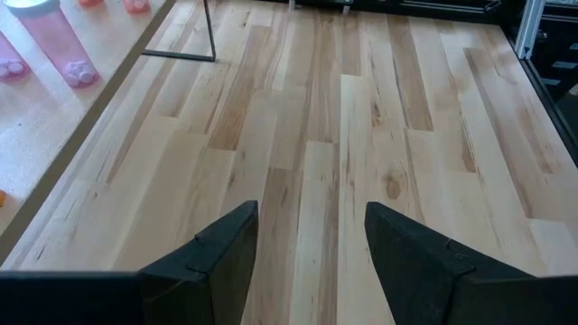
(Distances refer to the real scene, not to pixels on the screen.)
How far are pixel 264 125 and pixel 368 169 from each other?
5.98 inches

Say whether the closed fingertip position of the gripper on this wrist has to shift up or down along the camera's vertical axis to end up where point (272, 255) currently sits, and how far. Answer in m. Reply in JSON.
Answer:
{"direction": "down", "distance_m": 0.076}

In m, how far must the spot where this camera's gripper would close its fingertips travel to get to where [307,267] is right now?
0.209

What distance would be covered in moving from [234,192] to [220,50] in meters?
0.275

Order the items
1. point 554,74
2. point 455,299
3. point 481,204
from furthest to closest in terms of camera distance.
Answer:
1. point 554,74
2. point 481,204
3. point 455,299

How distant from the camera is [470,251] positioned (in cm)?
6.9

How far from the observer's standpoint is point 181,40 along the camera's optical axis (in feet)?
1.638

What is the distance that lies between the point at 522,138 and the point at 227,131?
41.5 centimetres

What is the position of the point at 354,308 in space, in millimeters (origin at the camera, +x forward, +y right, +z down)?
(281, 61, 138)

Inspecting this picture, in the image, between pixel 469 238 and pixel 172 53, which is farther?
pixel 172 53

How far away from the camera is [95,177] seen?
0.344m

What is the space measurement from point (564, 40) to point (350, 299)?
0.678 meters

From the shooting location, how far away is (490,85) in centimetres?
47.3

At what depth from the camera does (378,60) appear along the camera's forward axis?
495 millimetres

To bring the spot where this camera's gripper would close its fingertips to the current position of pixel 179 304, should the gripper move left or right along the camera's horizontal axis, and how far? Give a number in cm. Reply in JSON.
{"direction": "left", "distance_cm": 2.7}

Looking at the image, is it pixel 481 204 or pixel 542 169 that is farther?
pixel 542 169

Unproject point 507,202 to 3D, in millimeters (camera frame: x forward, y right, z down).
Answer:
(352, 263, 46)

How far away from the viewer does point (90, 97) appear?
0.215 meters

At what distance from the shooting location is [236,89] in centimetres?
43.8

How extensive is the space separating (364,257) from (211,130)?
249 millimetres

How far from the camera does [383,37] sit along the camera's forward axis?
1.751 ft

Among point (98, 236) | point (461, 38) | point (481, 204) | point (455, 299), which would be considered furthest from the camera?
point (461, 38)

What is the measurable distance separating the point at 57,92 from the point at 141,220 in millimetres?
154

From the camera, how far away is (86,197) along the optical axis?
1.082 feet

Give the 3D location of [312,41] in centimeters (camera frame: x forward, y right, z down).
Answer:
(51.6, 3.8, -22.0)

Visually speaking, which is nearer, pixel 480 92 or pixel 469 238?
pixel 469 238

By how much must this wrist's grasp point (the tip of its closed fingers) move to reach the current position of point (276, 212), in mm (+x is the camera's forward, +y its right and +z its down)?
(222, -26, 35)
